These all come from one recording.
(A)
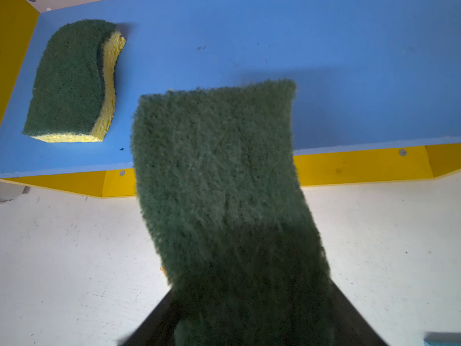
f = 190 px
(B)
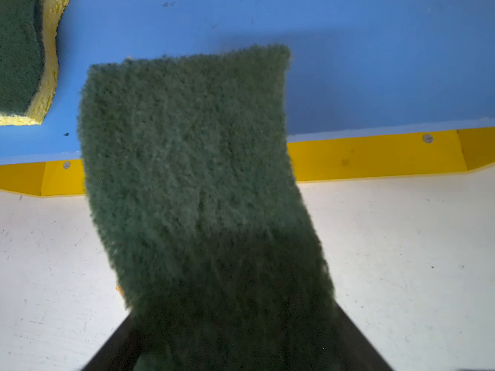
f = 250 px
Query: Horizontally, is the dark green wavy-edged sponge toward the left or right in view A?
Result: Left
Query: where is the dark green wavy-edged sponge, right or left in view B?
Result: Left
